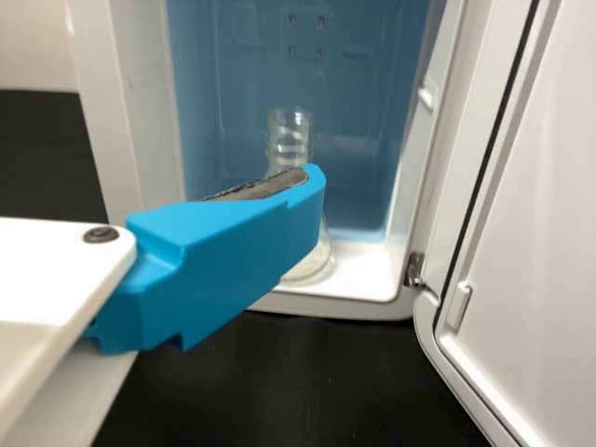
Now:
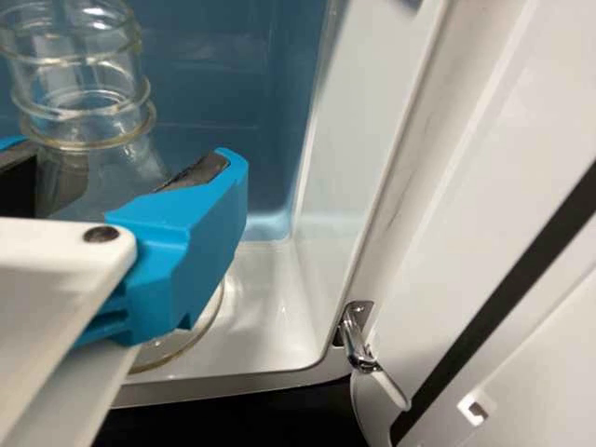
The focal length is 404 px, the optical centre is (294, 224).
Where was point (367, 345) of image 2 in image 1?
[420, 275]
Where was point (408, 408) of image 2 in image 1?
[439, 304]
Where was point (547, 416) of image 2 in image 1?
[490, 275]
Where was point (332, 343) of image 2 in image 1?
[403, 283]
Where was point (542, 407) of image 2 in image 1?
[488, 271]
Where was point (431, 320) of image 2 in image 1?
[445, 245]
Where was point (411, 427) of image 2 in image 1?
[440, 313]
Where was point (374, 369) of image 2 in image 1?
[424, 288]
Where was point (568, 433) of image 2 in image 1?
[497, 279]
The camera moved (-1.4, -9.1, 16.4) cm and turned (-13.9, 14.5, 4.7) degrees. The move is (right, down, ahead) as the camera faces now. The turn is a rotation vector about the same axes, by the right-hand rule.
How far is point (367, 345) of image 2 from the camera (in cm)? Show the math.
In image 1: (420, 275)
Lens distortion: small
Without the rotation = (420, 275) rotated by (13.9, -14.5, -4.7) degrees = (313, 170)
Disparity in y = 170 - 345 = -175 px
Pixels from centre = 170 - 224 = -54 px
Depth = (focal length · move down - pixels from centre · move ahead) / disparity = (404 · (-9.1) - (-54) · 16.4) / (-175) = (-3676.4 - (-885.6)) / (-175) = -2790.8 / (-175) = 15.9 cm
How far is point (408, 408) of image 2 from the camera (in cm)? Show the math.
In image 1: (439, 304)
Lens distortion: small
Without the rotation = (439, 304) rotated by (13.9, -14.5, -4.7) degrees = (331, 196)
Disparity in y = 196 - 408 = -212 px
Pixels from centre = 196 - 224 = -28 px
Depth = (focal length · move down - pixels from centre · move ahead) / disparity = (404 · (-9.1) - (-28) · 16.4) / (-212) = (-3676.4 - (-459.2)) / (-212) = -3217.2 / (-212) = 15.2 cm
